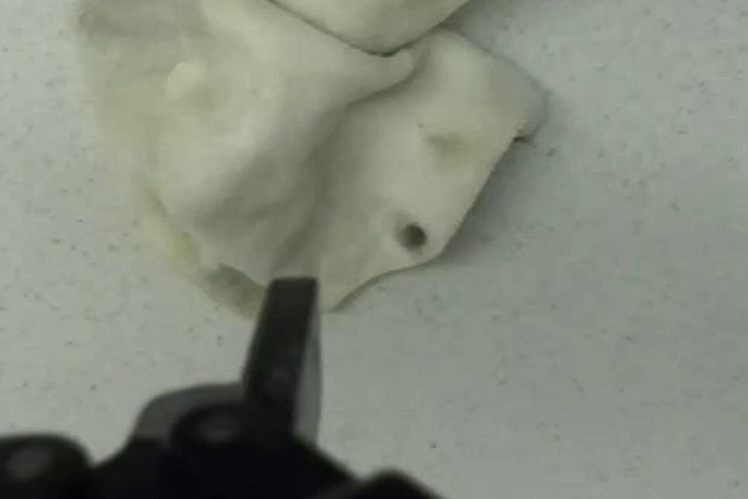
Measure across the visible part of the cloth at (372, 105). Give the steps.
Real span ≈ 16.2 cm
Opposite edges: (95, 103), (543, 107)
Apparent span = √((543 − 95)² + (107 − 103)²) = 448 px
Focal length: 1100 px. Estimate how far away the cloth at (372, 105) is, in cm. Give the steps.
Depth = focal length × real span / apparent span = 1100 × 16.2 / 448 = 39.8 cm
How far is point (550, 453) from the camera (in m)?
0.474
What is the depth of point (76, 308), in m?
0.428
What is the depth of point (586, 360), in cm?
46.0
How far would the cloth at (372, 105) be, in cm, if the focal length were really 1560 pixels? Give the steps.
Depth = focal length × real span / apparent span = 1560 × 16.2 / 448 = 56.4 cm
